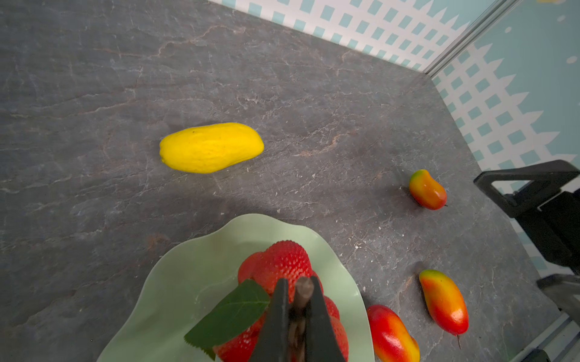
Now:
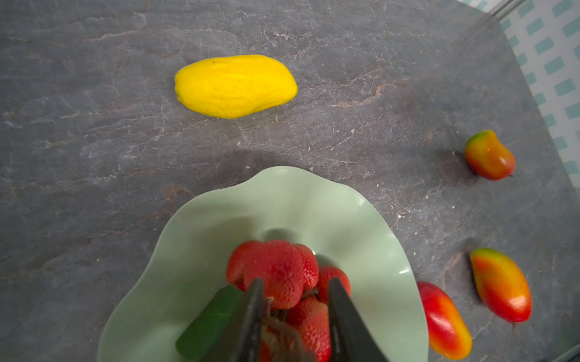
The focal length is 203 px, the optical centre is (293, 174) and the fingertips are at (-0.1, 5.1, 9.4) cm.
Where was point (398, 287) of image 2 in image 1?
[350, 310]
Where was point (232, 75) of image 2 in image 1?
[208, 141]
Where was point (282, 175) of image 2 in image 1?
[249, 222]
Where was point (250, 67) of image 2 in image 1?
[223, 134]
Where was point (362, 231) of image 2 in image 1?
[319, 264]
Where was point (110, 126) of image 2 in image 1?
[99, 186]
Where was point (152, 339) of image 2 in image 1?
out of view
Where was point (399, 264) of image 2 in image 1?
[349, 289]
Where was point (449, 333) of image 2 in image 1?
[397, 348]
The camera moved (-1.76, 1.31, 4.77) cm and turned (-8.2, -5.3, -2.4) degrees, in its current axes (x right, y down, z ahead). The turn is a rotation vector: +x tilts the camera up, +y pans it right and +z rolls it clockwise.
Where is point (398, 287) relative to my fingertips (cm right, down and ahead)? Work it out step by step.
In image 1: (350, 310)
Lens distortion: small
Corrected for the turn = (350, 310) rotated by (8.2, 5.3, 2.4) degrees = (360, 277)
Disparity in x = 360 - 398 = -38 px
Pixels from centre = 360 - 293 = 67 px
Depth = (focal length * move right - pixels from centre * move ahead) / disparity = (203 * (-1.76) - 67 * 4.77) / (-38) = (-357.28 - 319.59) / (-38) = -676.87 / (-38) = 17.8 cm
Right of the camera: about 9.2 cm
Down from the camera: about 9.3 cm
From the fingertips = (right, down, depth) - fingertips = (9.2, 9.3, 17.8) - (-0.1, 5.1, 9.4) = (9.3, 4.2, 8.4) cm
Would the fingertips close on that exact spot? no
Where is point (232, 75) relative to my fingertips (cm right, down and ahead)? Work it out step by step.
In image 1: (208, 141)
Lens distortion: small, but non-square pixels can throw off triangulation
Depth: about 19.2 cm
Right of the camera: about -5.7 cm
Down from the camera: about -8.8 cm
From the fingertips = (right, down, depth) - fingertips = (-5.7, -8.8, 19.2) - (-0.1, 5.1, 9.4) = (-5.6, -13.9, 9.8) cm
Would the fingertips close on that exact spot? no
